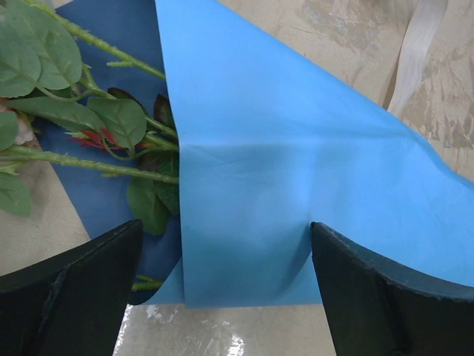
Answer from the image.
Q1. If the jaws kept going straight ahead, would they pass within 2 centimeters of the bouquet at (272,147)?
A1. no

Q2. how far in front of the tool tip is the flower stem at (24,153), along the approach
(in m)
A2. 0.039 meters

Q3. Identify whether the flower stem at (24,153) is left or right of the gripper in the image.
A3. left

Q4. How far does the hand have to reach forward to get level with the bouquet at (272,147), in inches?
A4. 1.1 inches

